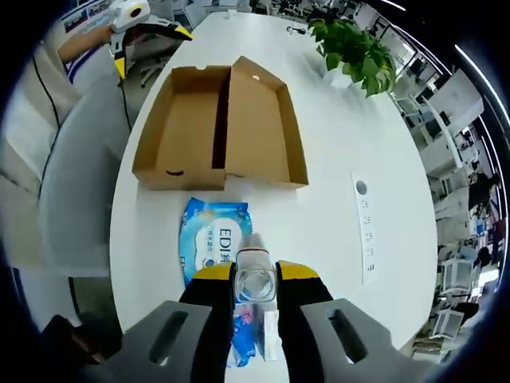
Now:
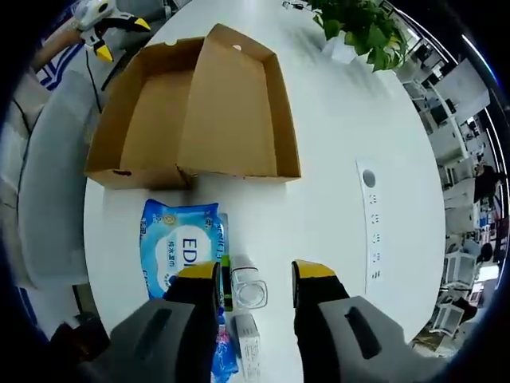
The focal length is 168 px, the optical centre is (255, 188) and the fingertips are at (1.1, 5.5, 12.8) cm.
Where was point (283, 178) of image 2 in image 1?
[295, 184]
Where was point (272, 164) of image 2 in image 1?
[286, 173]
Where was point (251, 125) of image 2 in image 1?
[270, 142]
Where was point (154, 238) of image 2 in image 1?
[194, 228]
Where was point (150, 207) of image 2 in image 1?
[192, 203]
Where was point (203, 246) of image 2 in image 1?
[236, 235]
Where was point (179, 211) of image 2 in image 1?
[217, 207]
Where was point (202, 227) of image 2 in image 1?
[236, 220]
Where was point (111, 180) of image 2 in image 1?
[158, 179]
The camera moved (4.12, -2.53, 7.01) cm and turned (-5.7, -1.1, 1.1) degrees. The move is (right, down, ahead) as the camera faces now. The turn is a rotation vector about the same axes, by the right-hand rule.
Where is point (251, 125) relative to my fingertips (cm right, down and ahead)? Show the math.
In image 1: (270, 142)
Lens distortion: small
Corrected for the turn = (270, 142) rotated by (5.7, 1.1, -1.1) degrees = (273, 123)
Parallax in x = 273 − 251 = 22 px
Pixels from centre = 273 − 255 = 18 px
Depth = (focal length × move right − pixels from centre × move ahead) ÷ parallax = (168 × 4.12 − 18 × 7.01) ÷ 22 = (692.16 − 126.18) ÷ 22 = 565.98 ÷ 22 = 25.7 cm
Right of the camera ≈ -0.7 cm
Down from the camera ≈ -10.1 cm
From the fingertips = (right, down, depth) − fingertips = (-0.7, -10.1, 25.7) − (1.1, 5.5, 12.8) = (-1.8, -15.6, 12.9) cm
Would closing now pinch that exact spot? no
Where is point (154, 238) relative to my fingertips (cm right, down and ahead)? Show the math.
In image 1: (194, 228)
Lens distortion: too large to triangulate
Estimated depth ≈ 18.4 cm
Right of the camera ≈ -13.3 cm
Down from the camera ≈ 6.5 cm
From the fingertips = (right, down, depth) − fingertips = (-13.3, 6.5, 18.4) − (1.1, 5.5, 12.8) = (-14.4, 1.0, 5.6) cm
Would closing now pinch that exact spot? no
